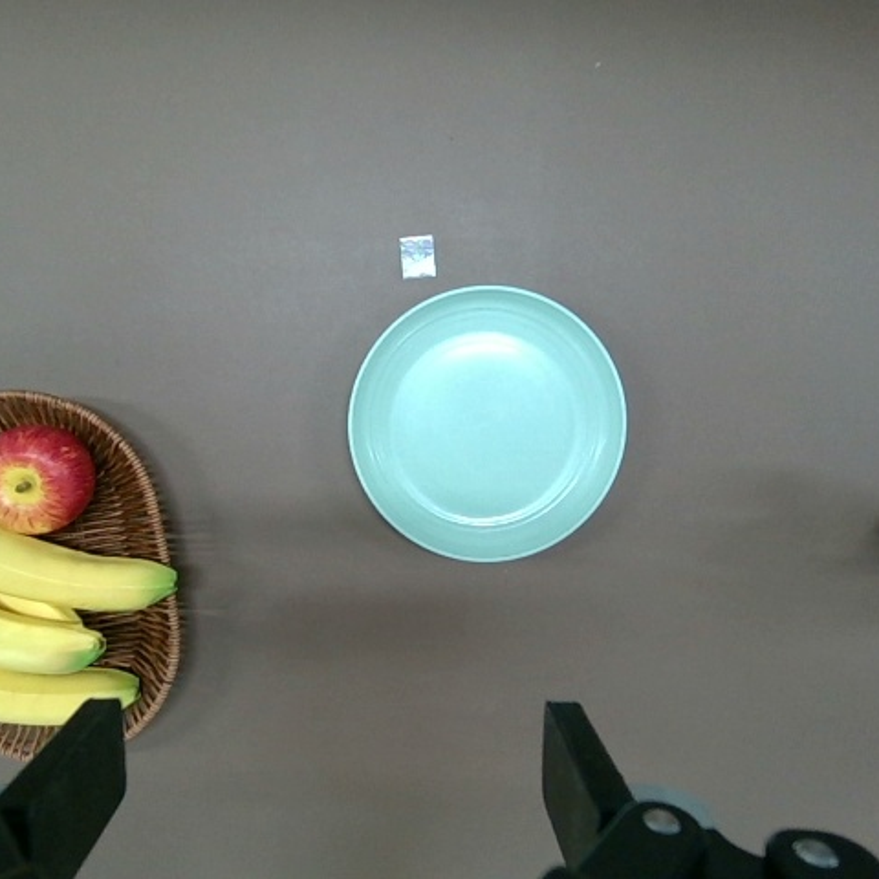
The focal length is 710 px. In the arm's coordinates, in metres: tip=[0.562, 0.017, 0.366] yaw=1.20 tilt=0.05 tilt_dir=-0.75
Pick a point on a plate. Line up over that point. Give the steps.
Plate: pixel (486, 422)
Going straight down, the gripper lands at: (376, 467)
Error right in the image: about 0.081 m
Error up in the image: about 0.030 m
Image right, in the arm's axes = (cos(yaw), sin(yaw)) = (cos(1.20), sin(1.20)) = (0.362, 0.932)
Image up, in the arm's axes = (-sin(yaw), cos(yaw)) = (-0.932, 0.362)
Move = error right * image right + error up * image up = 0.081 * (0.362, 0.932) + 0.030 * (-0.932, 0.362) = (0.001, 0.086) m
Goal = tip + move = (0.562, 0.017) + (0.001, 0.086) = (0.563, 0.103) m
Length of the move = sqrt(0.001^2 + 0.086^2) = 0.086 m
Lined up to begin with (within 0.02 m)? 0.086 >= 0.02, so no
